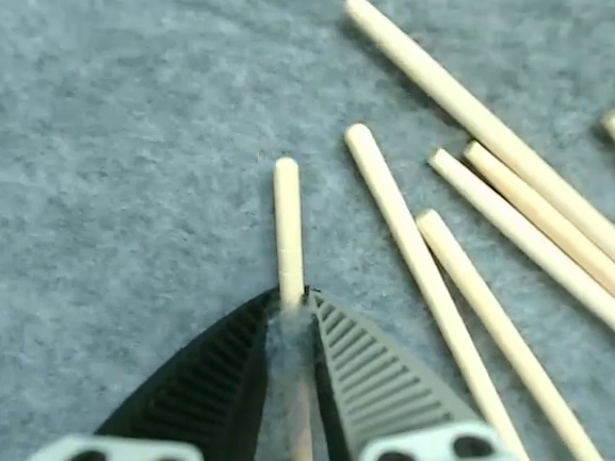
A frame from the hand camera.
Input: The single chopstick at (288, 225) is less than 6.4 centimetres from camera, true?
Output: No
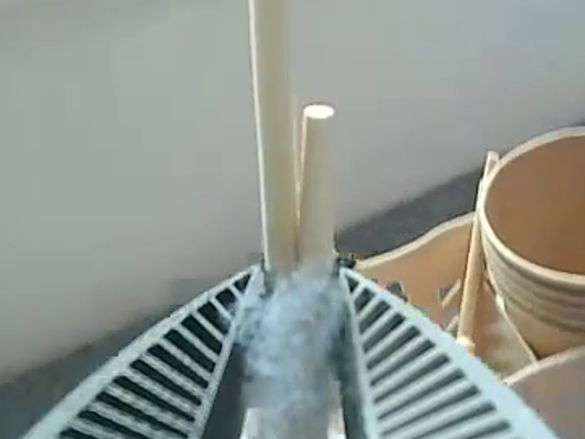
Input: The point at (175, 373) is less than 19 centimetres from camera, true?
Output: Yes
